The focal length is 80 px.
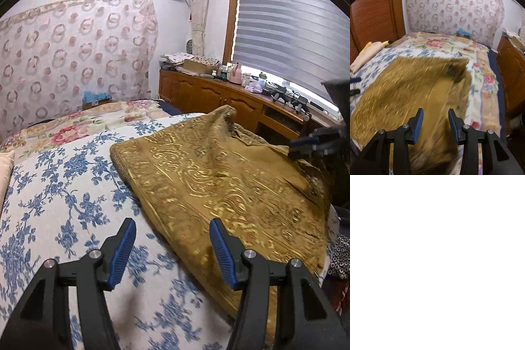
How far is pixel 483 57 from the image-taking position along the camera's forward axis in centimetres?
84.2

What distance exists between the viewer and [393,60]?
11.82 inches

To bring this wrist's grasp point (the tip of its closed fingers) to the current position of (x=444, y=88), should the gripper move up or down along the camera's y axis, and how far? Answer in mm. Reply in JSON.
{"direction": "up", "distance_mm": 35}

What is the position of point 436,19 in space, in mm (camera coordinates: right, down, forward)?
(-5, -1588, 1453)

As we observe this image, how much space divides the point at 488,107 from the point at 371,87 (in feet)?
2.055

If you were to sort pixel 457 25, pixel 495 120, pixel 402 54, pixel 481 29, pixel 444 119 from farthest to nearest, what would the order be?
pixel 457 25 → pixel 481 29 → pixel 495 120 → pixel 402 54 → pixel 444 119

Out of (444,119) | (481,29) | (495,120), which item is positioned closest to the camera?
(444,119)

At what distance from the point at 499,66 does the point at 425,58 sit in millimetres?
1795

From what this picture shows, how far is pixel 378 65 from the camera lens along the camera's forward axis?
0.305 meters

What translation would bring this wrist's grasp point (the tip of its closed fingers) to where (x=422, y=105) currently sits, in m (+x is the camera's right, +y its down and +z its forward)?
(-0.032, 0.001, 0.051)

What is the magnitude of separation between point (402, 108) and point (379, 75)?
177 millimetres

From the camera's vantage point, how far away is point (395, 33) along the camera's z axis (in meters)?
1.048

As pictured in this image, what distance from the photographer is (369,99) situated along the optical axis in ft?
0.550

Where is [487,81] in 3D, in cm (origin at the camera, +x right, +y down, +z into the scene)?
(42.4, -5.1, 60.7)

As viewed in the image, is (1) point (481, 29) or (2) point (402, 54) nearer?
(2) point (402, 54)

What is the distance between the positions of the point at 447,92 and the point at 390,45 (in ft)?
3.479

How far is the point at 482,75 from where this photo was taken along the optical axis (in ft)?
2.120

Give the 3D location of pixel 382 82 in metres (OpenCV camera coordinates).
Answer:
(-0.169, -0.016, 0.215)

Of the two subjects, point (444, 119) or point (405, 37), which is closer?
point (444, 119)

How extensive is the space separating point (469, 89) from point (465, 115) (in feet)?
0.246

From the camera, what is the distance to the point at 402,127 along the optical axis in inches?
2.74

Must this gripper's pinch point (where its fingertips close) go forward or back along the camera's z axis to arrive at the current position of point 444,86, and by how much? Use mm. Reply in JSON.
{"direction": "forward", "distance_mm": 81}

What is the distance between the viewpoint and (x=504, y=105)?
0.484 metres

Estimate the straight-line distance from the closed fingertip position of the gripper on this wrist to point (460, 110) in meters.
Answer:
0.067

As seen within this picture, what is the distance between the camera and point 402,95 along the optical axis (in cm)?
19.6
